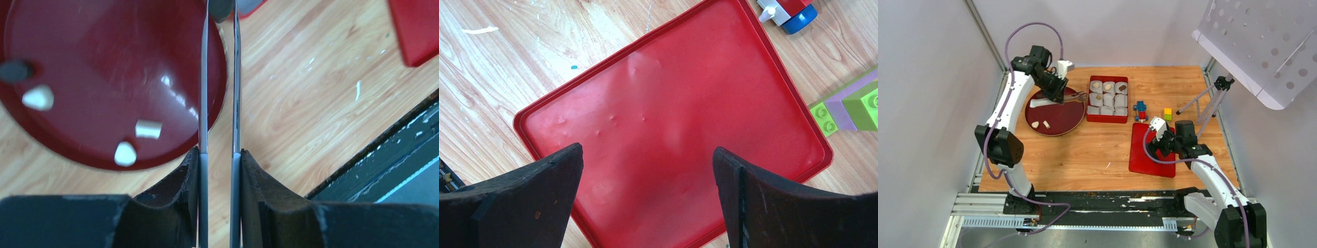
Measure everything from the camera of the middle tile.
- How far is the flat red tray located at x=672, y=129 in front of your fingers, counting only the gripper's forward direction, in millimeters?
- 51 millimeters
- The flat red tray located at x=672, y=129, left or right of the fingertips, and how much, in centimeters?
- right 2.1 centimeters
